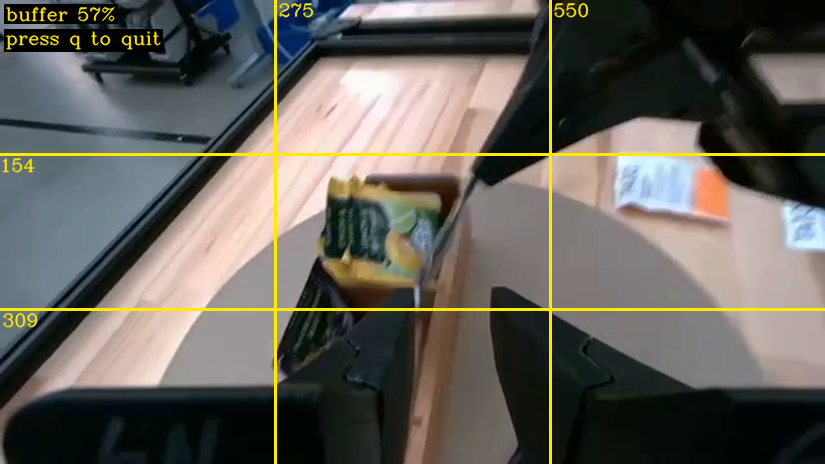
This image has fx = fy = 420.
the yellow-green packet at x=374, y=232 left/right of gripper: left
